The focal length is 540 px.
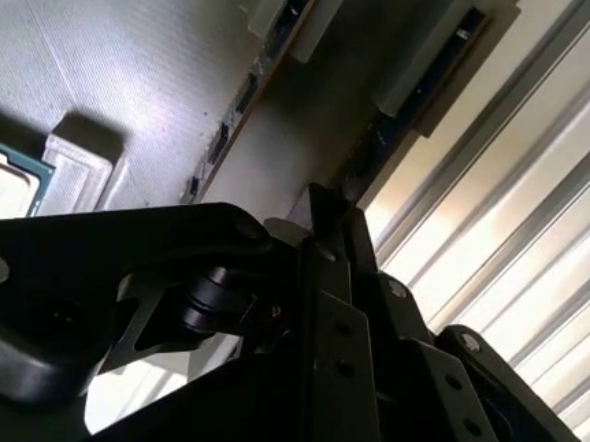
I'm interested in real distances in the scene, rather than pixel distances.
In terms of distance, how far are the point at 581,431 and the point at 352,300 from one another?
188 millimetres

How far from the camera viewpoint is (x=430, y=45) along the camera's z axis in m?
0.125

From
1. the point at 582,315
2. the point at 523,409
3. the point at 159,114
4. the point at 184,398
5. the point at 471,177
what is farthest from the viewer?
the point at 582,315

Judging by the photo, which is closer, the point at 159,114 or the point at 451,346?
the point at 451,346

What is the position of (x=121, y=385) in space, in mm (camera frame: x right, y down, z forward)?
(-67, 63, 206)

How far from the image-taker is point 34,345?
0.221 ft

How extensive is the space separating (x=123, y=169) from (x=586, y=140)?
0.464ft

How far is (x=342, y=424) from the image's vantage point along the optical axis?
6.9cm

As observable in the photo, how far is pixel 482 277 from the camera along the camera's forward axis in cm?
19.3

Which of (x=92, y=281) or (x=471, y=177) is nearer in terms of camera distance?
(x=92, y=281)

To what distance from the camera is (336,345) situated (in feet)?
0.276

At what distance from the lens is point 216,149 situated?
0.141m

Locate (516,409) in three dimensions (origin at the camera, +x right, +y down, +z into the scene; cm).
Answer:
(4.1, 3.5, 9.8)

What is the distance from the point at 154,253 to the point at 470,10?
8.7 centimetres

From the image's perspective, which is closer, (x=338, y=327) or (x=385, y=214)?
(x=338, y=327)

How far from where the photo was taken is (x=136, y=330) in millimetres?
101

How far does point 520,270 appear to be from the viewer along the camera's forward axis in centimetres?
19.2

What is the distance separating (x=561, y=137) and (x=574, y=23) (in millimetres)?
34

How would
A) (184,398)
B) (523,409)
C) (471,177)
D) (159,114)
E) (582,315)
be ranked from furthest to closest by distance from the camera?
(582,315) → (471,177) → (159,114) → (523,409) → (184,398)

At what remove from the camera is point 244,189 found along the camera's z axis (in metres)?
0.161

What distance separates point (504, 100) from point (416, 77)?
0.152ft

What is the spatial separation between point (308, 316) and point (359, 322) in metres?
0.010

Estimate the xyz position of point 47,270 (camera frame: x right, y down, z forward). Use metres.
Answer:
(-0.036, 0.007, 0.079)
